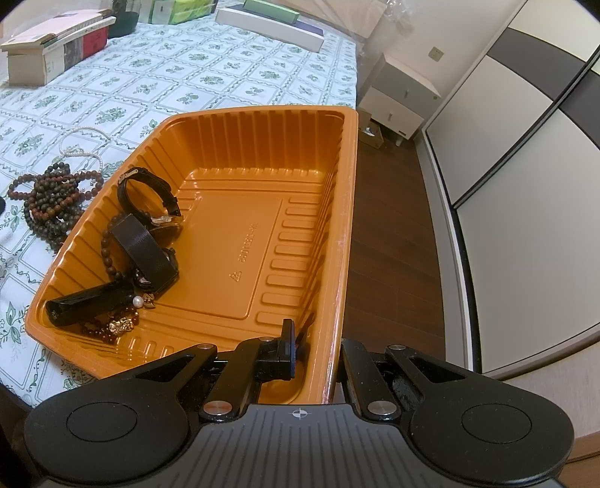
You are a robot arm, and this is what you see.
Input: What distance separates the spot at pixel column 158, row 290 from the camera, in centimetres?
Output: 19.5
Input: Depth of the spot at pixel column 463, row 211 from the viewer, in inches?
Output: 47.8
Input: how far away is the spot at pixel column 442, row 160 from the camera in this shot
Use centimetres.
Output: 148.7
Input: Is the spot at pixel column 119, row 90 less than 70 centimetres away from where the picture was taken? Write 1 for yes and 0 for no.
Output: 1
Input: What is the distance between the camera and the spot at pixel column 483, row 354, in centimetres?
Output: 84.0
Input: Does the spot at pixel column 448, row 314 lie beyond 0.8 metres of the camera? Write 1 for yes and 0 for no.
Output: 1
